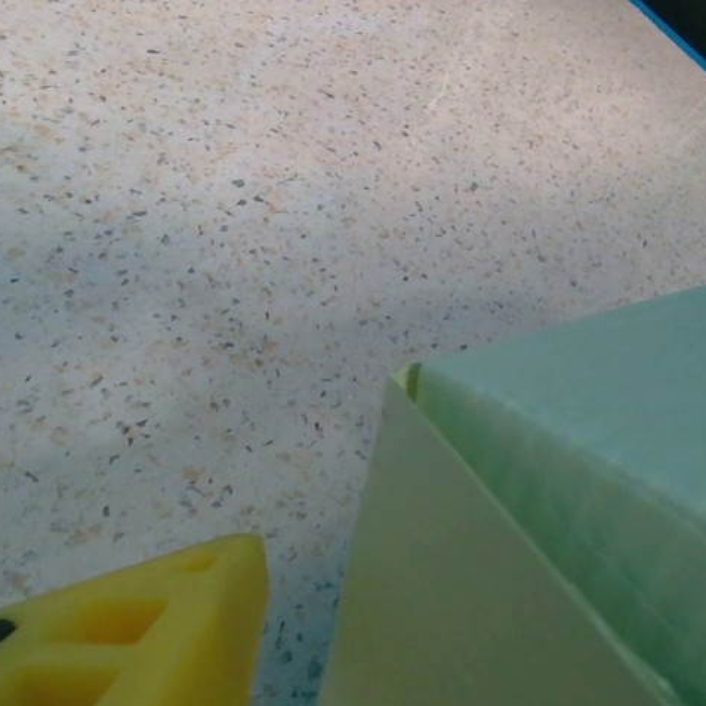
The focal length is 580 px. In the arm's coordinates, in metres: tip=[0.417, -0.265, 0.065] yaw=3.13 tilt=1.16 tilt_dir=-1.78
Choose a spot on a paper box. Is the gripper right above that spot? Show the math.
Paper box: pixel (597, 495)
Going straight down, the gripper lands at: (389, 566)
Gap right in the picture ~ -0.005 m (measured parallel to the ground, though from here the point appears right of the landing spot)
Gap up in the picture ~ -0.010 m (measured parallel to the ground, though from here the point appears above the landing spot)
Picture right, in the arm's axes = (cos(yaw), sin(yaw)) = (cos(3.13), sin(3.13)) = (-1.000, 0.012)
Picture up, in the arm's axes = (-sin(yaw), cos(yaw)) = (-0.012, -1.000)
Move = gap right * picture right + gap up * picture up = -0.005 * (-1.000, 0.012) + (-0.010) * (-0.012, -1.000) = (0.005, 0.010) m
New position = tip + move = (0.417, -0.265) + (0.005, 0.010) = (0.422, -0.255) m
Distance to move = sqrt(0.005**2 + 0.010**2) = 0.011 m
Lined up (within 0.02 m)? 0.011 < 0.02, so yes
